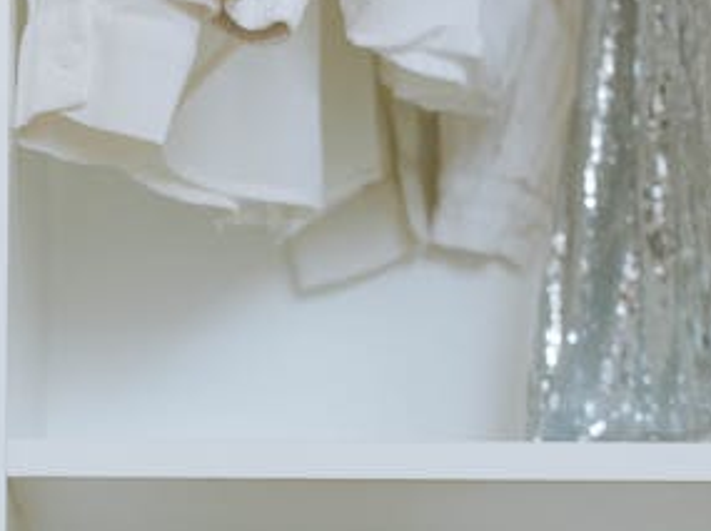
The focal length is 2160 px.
From where the picture was taken, the blouse cuff at (108, 68) is about 800 mm away.
The breadth of the blouse cuff at (108, 68) is about 64 mm.
